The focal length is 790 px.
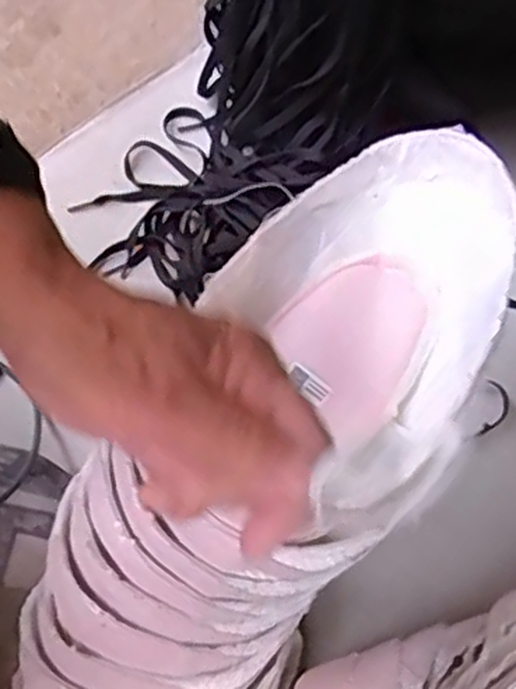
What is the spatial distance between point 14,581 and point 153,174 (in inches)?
13.16

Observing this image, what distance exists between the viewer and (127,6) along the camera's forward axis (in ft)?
2.42

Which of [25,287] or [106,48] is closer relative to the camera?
[25,287]

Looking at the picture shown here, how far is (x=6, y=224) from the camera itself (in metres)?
0.26

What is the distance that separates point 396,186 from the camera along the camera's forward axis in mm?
421

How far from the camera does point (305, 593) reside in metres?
0.38

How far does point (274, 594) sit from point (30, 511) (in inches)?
8.36

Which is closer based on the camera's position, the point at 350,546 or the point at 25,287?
the point at 25,287

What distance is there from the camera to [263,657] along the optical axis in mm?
404

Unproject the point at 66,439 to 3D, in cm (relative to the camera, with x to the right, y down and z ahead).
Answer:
(-13.7, 6.8, 56.8)

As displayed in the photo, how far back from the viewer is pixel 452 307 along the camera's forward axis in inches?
15.60

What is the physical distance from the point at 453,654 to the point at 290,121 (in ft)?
1.28

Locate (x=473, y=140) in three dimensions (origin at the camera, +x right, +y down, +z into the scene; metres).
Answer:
(0.106, -0.099, 0.394)

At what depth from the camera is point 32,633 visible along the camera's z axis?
43.0 centimetres

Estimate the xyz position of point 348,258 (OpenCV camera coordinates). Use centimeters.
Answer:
(4.8, -4.5, 42.4)

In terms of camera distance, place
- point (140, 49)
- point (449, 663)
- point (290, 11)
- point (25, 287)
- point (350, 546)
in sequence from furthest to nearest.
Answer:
point (140, 49)
point (290, 11)
point (449, 663)
point (350, 546)
point (25, 287)

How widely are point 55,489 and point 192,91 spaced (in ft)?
1.14

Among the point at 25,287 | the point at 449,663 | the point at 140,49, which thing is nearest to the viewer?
the point at 25,287

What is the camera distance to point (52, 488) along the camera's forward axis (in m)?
0.53

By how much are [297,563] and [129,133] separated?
436 millimetres

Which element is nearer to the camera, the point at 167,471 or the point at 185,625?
the point at 167,471

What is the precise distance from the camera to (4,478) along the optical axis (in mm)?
527

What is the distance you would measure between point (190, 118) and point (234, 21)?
0.08 meters
